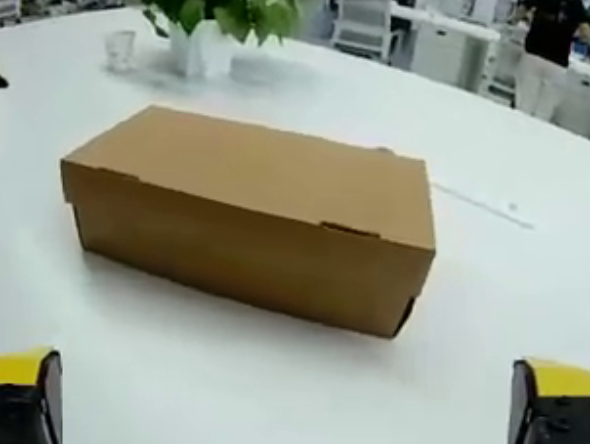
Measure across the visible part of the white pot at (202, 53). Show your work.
Real size ≈ 14.1 cm
Edge pixels: (170, 48), (235, 48)
Apparent size = 235 - 170 = 65 px
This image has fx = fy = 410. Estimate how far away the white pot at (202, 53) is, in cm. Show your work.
Distance = focal length · real size / apparent size = 410 · 14.1 / 65 = 88.9 cm
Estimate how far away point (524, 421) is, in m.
0.07
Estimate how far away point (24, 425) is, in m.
0.06
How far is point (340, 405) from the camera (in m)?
0.25
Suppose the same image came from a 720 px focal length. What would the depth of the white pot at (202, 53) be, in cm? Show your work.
Distance = focal length · real size / apparent size = 720 · 14.1 / 65 = 156.2 cm
